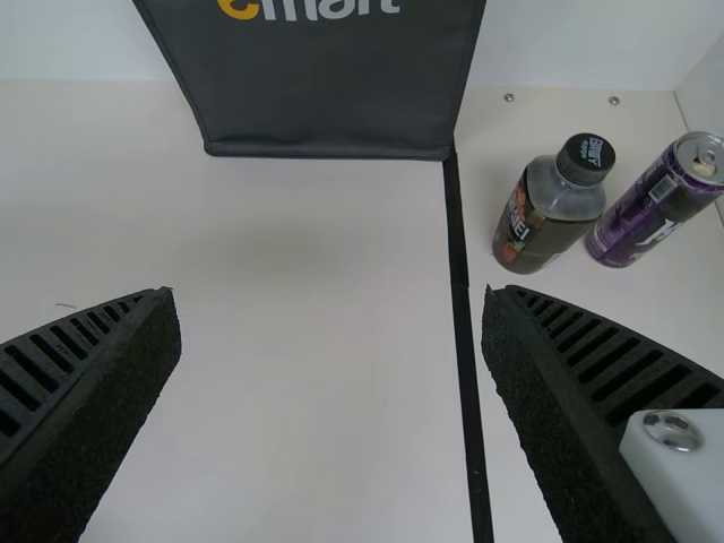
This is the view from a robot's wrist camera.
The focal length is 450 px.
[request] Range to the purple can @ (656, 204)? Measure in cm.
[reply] 39.2
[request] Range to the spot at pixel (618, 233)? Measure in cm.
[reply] 45.0
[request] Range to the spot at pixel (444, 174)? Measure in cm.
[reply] 53.9
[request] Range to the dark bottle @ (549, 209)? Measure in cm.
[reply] 37.6
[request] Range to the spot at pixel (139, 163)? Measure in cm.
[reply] 53.7
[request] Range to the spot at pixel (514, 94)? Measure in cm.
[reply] 60.0
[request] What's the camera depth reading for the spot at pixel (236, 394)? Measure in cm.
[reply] 42.3
